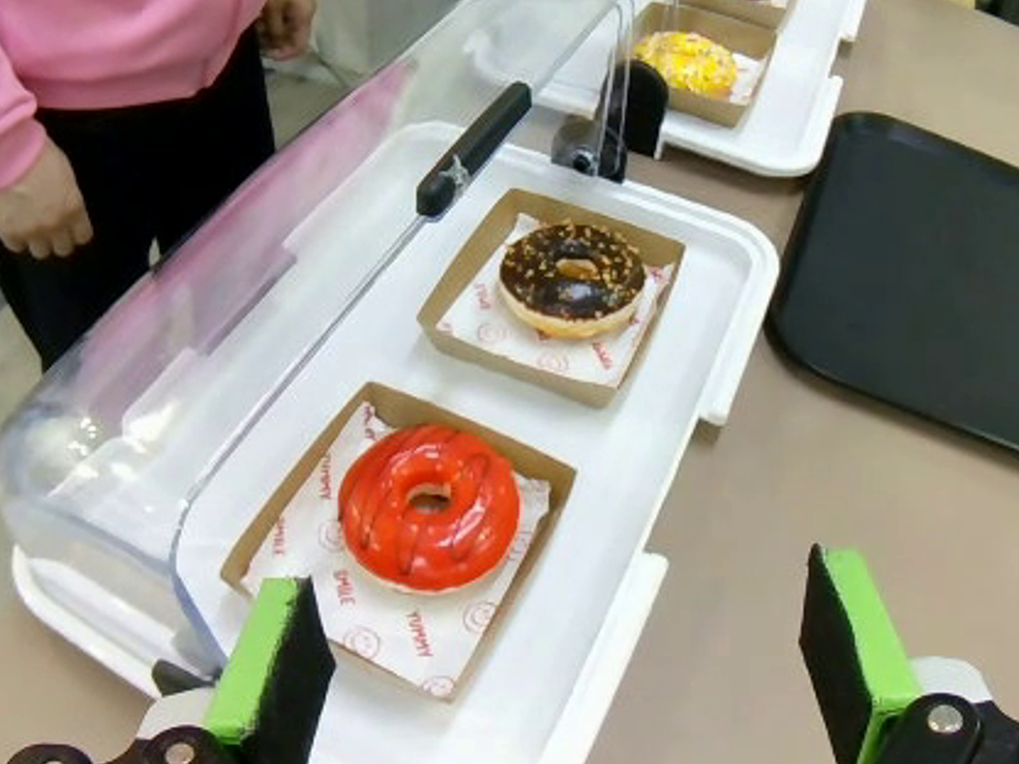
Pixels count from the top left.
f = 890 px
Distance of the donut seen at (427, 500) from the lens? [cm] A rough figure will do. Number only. 46
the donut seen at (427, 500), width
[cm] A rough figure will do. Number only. 9
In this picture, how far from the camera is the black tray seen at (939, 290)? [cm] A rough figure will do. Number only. 62
